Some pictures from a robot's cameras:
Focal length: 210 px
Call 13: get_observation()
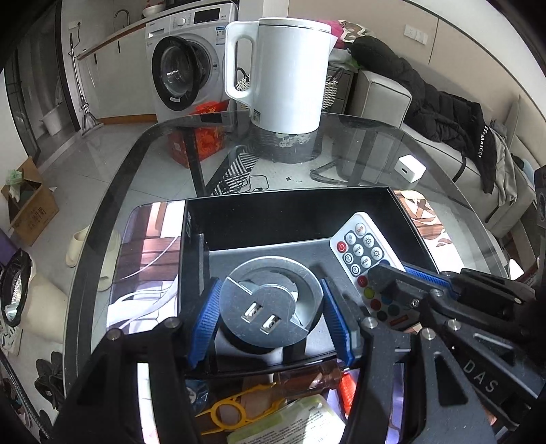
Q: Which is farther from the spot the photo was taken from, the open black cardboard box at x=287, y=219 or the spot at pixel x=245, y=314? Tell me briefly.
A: It would be the open black cardboard box at x=287, y=219.
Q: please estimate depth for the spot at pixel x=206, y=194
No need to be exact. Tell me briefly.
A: Close to 25 cm.
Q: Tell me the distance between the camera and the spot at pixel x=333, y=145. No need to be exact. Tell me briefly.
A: About 35 cm.
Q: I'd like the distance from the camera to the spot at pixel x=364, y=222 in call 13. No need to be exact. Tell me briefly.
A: Roughly 13 cm from the viewpoint.
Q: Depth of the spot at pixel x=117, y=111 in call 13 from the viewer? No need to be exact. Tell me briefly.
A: Estimated at 128 cm.
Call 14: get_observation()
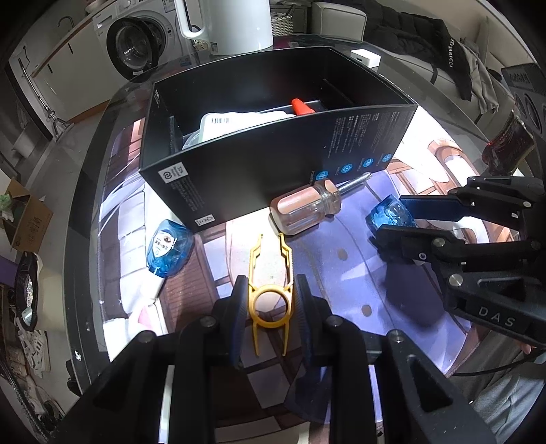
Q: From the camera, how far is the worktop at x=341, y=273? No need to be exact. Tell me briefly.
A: The worktop at x=341, y=273 sits about 13 cm away.
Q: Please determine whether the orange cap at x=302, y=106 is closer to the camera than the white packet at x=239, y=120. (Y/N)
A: N
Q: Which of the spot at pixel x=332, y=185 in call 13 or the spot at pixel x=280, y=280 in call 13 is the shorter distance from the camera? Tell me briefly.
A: The spot at pixel x=280, y=280 in call 13, I think.
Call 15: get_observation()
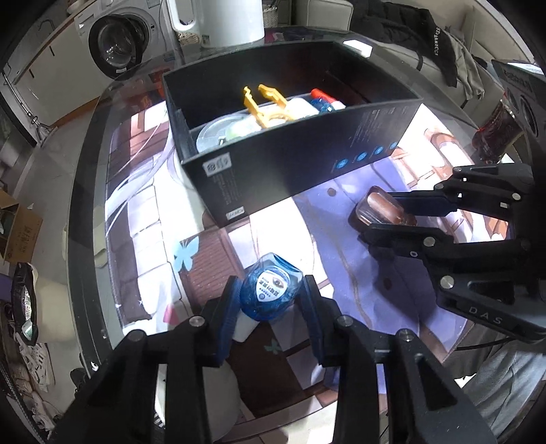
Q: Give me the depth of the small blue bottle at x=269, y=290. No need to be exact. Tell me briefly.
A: 11 cm.
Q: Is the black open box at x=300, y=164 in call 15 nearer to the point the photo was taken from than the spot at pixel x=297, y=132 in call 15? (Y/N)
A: N
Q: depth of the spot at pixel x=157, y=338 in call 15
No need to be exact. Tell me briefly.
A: Maybe 7 cm.
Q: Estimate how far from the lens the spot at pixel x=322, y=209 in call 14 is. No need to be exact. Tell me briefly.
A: Its depth is about 13 cm.
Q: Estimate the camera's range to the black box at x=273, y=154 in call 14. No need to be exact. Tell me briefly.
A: Its depth is about 10 cm.
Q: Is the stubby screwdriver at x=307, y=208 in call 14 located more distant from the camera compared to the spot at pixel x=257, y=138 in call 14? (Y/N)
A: Y
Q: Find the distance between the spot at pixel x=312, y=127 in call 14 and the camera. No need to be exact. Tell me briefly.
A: Estimated at 9 cm.
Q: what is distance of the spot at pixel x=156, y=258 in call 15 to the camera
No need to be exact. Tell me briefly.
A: Looks like 14 cm.
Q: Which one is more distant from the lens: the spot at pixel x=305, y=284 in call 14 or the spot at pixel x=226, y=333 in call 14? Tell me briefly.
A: Farther: the spot at pixel x=305, y=284 in call 14
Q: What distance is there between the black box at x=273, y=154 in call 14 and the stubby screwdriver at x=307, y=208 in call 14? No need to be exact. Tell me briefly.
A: Somewhere around 4 cm.
